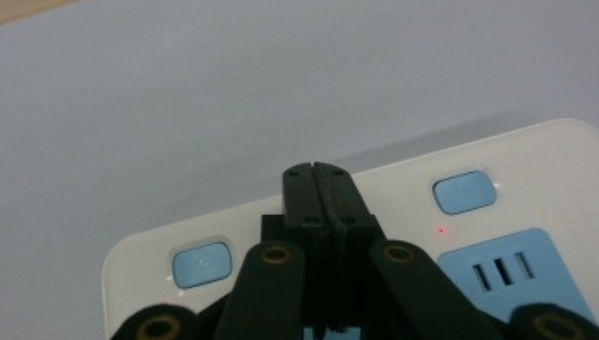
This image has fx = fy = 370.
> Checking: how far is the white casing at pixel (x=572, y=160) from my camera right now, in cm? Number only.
11.9
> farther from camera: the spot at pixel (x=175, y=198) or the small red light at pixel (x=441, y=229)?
spot at pixel (x=175, y=198)
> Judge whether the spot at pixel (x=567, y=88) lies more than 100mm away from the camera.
yes
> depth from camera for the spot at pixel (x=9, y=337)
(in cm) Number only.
13.3
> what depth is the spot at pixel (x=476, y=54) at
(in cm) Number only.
17.3
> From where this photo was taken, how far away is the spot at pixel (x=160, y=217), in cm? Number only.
14.9
